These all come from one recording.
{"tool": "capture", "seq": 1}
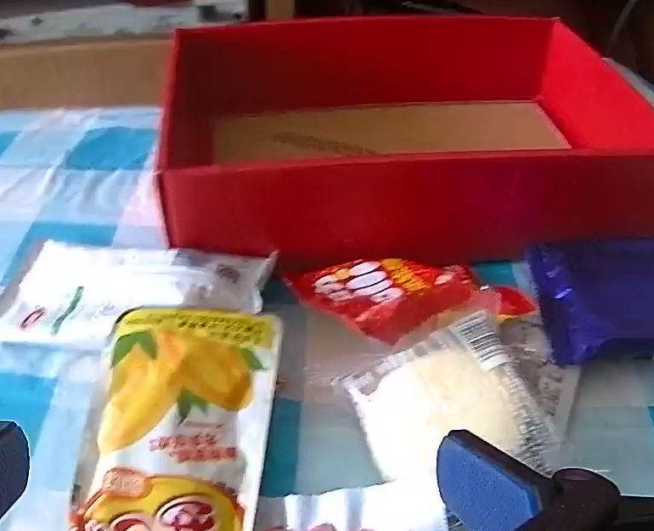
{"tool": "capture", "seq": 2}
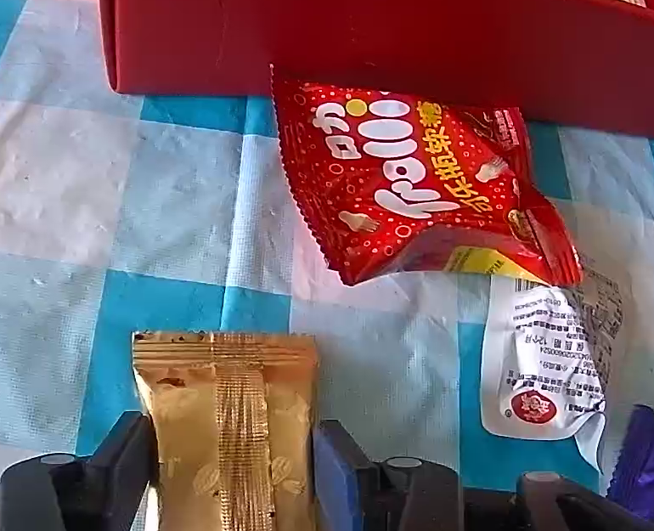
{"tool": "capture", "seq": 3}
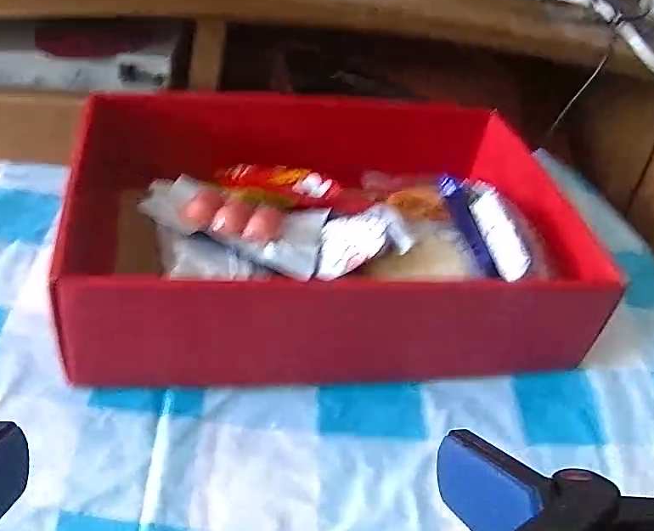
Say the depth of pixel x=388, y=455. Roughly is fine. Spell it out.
twenty-nine centimetres
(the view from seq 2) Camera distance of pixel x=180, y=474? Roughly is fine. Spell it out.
fourteen centimetres
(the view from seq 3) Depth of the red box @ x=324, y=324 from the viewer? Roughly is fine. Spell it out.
twenty-eight centimetres
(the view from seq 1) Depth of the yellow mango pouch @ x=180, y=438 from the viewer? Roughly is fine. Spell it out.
twenty-two centimetres
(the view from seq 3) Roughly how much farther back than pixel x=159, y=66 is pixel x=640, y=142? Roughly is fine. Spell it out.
fourteen centimetres
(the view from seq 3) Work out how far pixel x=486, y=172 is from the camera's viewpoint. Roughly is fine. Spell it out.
forty-five centimetres
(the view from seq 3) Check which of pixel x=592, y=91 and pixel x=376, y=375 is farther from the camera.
pixel x=592, y=91
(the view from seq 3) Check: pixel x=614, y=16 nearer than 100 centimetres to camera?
yes
